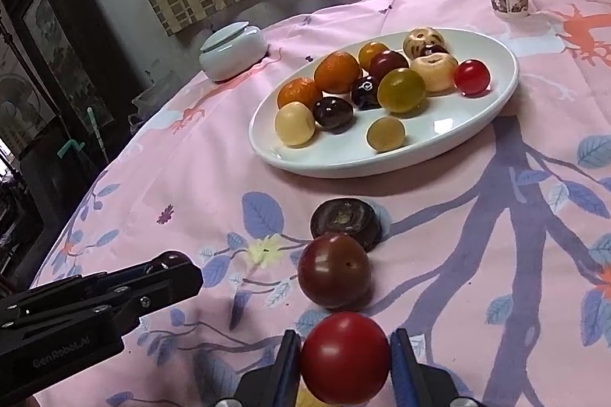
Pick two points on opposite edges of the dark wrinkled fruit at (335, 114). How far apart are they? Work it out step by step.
Physical span ≈ 3.7 cm
Edge pixels: (313, 114), (354, 114)
Apparent span = 354 − 313 = 41 px
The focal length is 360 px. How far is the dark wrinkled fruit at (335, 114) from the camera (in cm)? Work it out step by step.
Depth = focal length × physical span ÷ apparent span = 360 × 3.7 ÷ 41 = 32.5 cm
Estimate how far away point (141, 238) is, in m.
0.342
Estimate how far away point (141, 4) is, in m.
1.138
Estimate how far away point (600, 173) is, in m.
0.189
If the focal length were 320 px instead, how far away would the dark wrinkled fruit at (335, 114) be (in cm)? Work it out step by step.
Depth = focal length × physical span ÷ apparent span = 320 × 3.7 ÷ 41 = 28.9 cm
